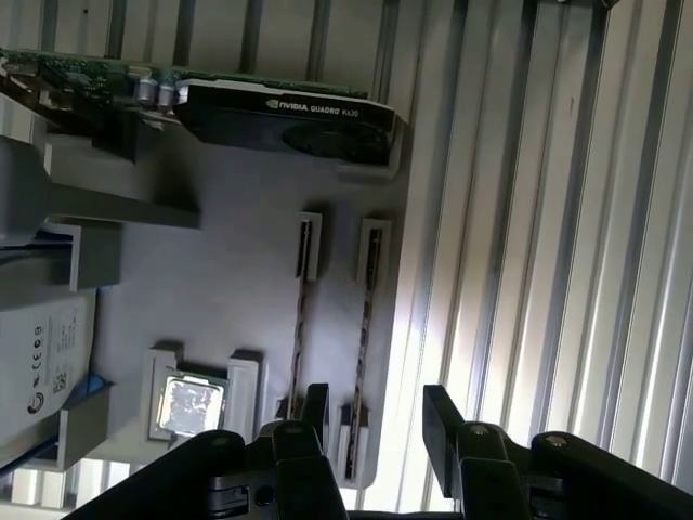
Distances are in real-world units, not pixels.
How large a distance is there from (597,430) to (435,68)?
0.766ft

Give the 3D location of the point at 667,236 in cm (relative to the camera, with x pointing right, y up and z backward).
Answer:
(18.7, 1.6, -24.6)

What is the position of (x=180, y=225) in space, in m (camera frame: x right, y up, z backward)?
(-0.089, 0.021, -0.227)

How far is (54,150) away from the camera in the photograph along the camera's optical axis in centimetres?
24.2

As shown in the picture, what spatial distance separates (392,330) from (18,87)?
0.684 feet

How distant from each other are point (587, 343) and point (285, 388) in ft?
0.588

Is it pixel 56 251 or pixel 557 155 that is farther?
pixel 557 155

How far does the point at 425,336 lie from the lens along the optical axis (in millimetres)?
250

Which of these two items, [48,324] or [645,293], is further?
[645,293]

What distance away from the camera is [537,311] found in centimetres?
24.9

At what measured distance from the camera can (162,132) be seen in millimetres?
240

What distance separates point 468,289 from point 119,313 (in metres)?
0.203

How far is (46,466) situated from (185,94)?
0.196 meters

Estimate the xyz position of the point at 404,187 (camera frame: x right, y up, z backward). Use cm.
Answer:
(3.2, 4.3, -24.2)

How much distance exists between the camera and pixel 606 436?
254mm

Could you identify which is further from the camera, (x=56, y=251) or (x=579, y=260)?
(x=579, y=260)

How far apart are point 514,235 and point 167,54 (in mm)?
227

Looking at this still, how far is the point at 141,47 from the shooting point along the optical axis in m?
0.245

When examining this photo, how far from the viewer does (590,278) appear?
0.248 meters

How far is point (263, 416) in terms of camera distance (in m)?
0.246

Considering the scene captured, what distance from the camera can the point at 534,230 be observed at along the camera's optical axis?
246 mm
